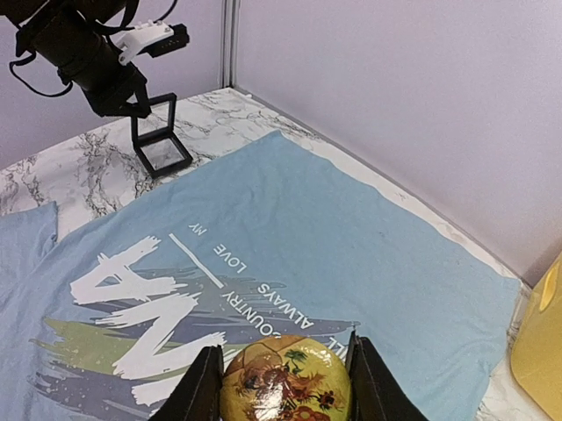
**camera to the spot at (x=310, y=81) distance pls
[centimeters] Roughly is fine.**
55 centimeters.

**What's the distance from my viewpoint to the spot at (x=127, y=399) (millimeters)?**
Roughly 201 millimeters.

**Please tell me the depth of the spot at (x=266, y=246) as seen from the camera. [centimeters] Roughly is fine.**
34 centimeters from the camera.

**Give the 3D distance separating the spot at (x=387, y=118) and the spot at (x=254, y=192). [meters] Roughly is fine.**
0.25 meters

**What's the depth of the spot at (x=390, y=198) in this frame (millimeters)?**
Somewhere near 433 millimeters.

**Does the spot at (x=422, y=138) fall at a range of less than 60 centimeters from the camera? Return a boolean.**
true

